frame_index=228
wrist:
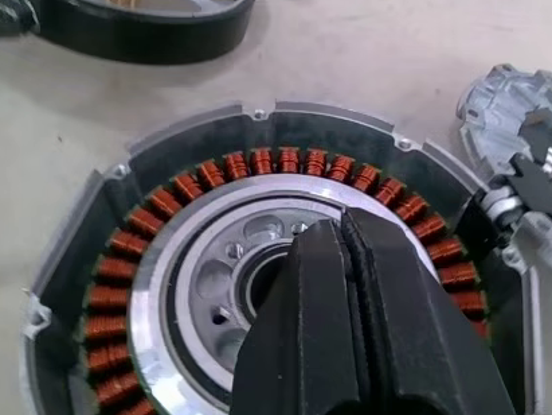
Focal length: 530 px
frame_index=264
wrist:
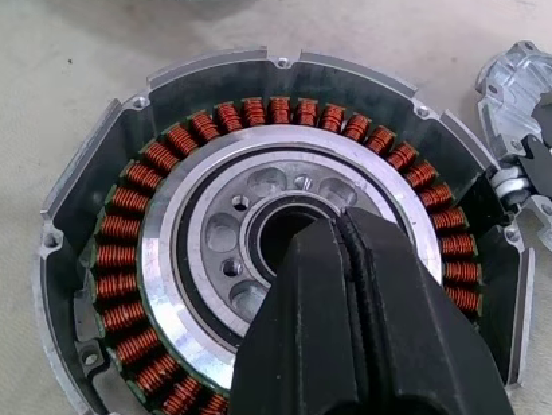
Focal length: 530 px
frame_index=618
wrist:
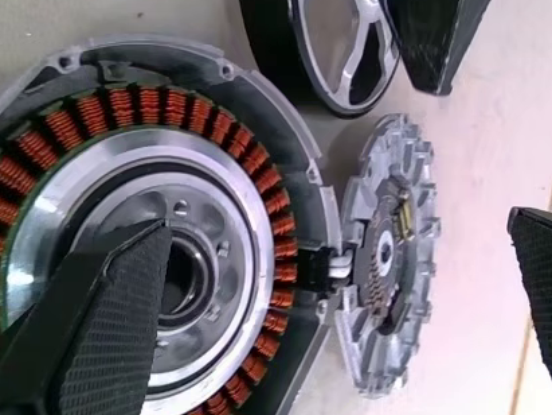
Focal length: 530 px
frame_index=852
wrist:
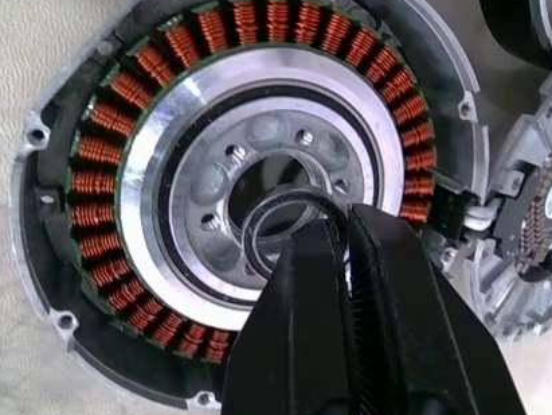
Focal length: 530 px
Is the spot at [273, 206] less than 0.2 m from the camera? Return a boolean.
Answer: True
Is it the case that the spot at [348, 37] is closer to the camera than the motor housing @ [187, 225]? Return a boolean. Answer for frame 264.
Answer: False
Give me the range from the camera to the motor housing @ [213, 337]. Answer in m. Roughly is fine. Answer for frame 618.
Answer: 0.13 m
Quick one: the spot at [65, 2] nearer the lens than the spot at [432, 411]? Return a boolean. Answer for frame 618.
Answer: True
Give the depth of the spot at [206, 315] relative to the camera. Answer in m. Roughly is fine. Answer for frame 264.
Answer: 0.10 m
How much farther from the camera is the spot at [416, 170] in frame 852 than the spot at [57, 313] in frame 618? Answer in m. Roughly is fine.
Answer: 0.06 m
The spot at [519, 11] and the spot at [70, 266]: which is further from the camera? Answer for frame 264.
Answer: The spot at [519, 11]
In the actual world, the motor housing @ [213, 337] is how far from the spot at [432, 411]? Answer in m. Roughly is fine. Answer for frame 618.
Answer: 0.15 m
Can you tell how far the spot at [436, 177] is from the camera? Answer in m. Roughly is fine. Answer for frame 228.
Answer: 0.13 m
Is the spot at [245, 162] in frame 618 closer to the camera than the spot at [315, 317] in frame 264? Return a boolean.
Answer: False
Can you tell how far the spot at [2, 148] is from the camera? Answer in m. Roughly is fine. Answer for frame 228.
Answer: 0.15 m
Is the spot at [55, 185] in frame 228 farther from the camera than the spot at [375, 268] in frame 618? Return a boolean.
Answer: False
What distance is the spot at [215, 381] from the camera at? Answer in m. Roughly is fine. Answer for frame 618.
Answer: 0.13 m
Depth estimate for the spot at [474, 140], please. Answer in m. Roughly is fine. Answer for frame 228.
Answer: 0.13 m
